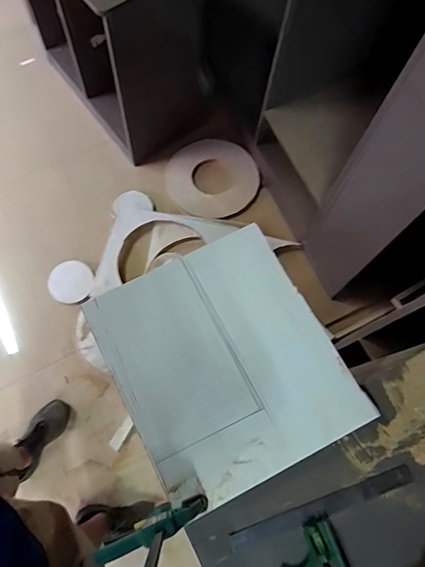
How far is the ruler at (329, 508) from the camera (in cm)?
66.0
